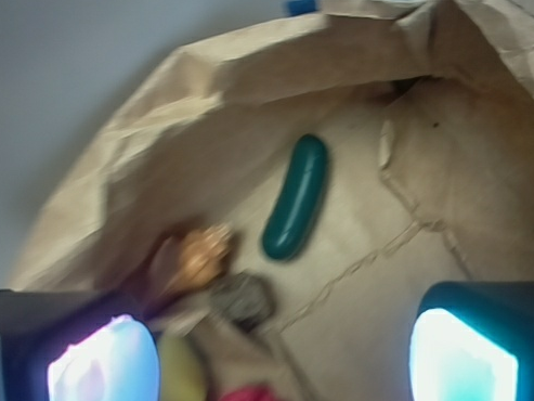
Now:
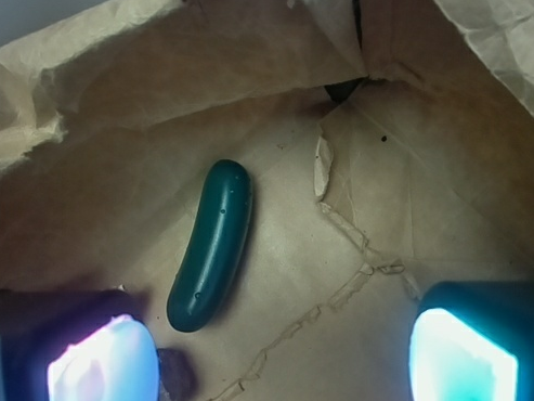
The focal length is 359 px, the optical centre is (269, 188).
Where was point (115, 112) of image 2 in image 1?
[242, 91]
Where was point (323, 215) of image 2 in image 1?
[383, 181]
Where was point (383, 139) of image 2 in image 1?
[435, 125]
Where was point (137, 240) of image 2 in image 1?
[235, 192]
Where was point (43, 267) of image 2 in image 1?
[169, 206]
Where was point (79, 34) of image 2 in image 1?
[252, 39]
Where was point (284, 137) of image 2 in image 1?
[354, 119]
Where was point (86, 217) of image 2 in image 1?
[202, 170]
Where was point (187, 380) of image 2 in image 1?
[271, 300]
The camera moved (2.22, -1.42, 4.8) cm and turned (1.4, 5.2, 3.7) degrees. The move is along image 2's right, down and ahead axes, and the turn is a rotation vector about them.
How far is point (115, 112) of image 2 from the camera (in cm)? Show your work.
Match in image 1: (242, 91)
Lens distortion: small
Without the rotation = (242, 91) rotated by (-1.4, -5.2, -3.7) degrees = (203, 102)
Shift in x = 203 - 115 = 88 px
Pixels from centre = 203 - 269 = -66 px
Depth = (focal length × move right - pixels from centre × move ahead) / shift = (359 × 2.22 - (-66) × 4.8) / 88 = (796.98 - (-316.8)) / 88 = 1113.78 / 88 = 12.7 cm
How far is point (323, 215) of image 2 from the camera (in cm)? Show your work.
Match in image 1: (383, 181)
Lens distortion: small
Without the rotation = (383, 181) rotated by (-1.4, -5.2, -3.7) degrees = (348, 184)
Shift in y = 184 - 215 = -31 px
Pixels from centre = 184 - 188 = -4 px
Depth = (focal length × move down - pixels from centre × move ahead) / shift = (359 × (-1.42) - (-4) × 4.8) / (-31) = (-509.78 - (-19.2)) / (-31) = -490.58 / (-31) = 15.8 cm
